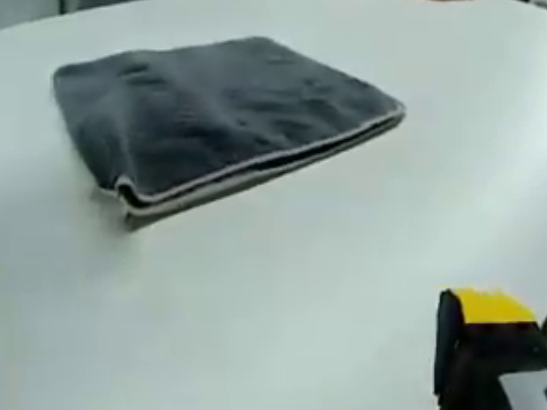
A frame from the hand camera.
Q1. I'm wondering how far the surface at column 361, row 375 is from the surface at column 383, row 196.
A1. 16.3 cm.

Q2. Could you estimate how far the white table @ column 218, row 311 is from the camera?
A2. 22.7 cm.

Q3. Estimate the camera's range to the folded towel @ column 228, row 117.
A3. 37.1 cm.

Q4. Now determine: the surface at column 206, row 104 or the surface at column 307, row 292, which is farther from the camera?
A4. The surface at column 206, row 104.

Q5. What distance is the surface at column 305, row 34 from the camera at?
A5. 70.5 cm.

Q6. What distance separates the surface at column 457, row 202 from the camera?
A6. 31.3 cm.

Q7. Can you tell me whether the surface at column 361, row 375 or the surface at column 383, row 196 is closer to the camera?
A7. The surface at column 361, row 375.

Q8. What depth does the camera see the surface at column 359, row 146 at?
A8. 38.0 cm.

